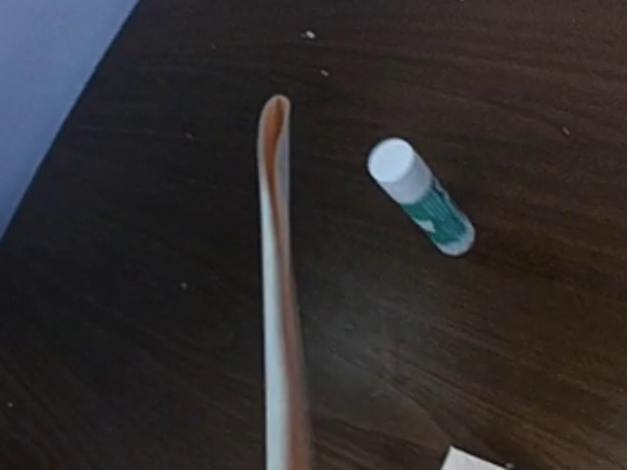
Operator: Using depth, how far is pixel (380, 461) from pixel (515, 150)?
A. 50 cm B. 31 cm C. 20 cm D. 79 cm
Robot: C.
Operator: What is the Euclidean distance between pixel (486, 46) and pixel (304, 75)?
A. 16 cm B. 38 cm C. 24 cm D. 10 cm
Robot: A.
Operator: Which of these is closer to the viewer: pixel (597, 329) or pixel (304, 75)?
A. pixel (304, 75) B. pixel (597, 329)
Robot: B.
Operator: How far off is pixel (562, 103) from whoever took this picture?
A. 35 cm B. 51 cm
Robot: A.
Operator: distance from camera to pixel (380, 461)?
A. 45 cm B. 22 cm C. 32 cm D. 65 cm
Robot: C.
Operator: In this picture, how far from the camera is pixel (515, 150)?
A. 59 cm B. 35 cm C. 166 cm D. 99 cm
Robot: B.
Operator: Let me know the depth of pixel (486, 46).
A. 40 cm B. 83 cm C. 363 cm D. 174 cm
Robot: A.
